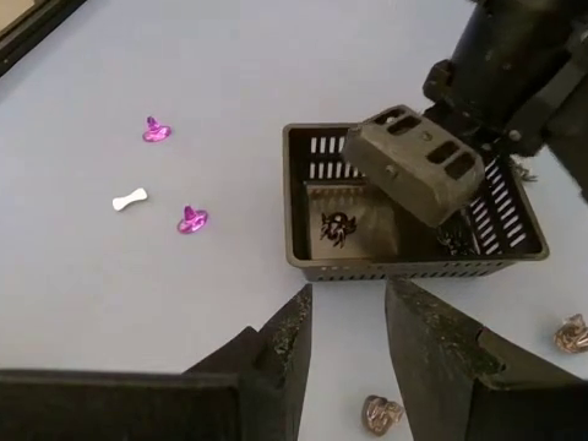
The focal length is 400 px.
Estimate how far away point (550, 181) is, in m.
0.329
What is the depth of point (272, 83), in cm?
38.3
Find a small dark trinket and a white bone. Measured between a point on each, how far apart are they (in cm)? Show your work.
Small dark trinket: pixel (338, 227), depth ~ 29.6 cm
White bone: pixel (120, 202), depth ~ 30.0 cm
Difference across the image ~ 16.6 cm
Depth difference = 30.0 - 29.6 = 0.4 cm
Total distance = sqrt(difference across the image**2 + depth difference**2) = sqrt(16.6**2 + 0.4**2) = 16.6 cm
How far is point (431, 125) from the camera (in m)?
0.173
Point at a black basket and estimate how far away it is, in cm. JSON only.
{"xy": [390, 240], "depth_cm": 29.1}
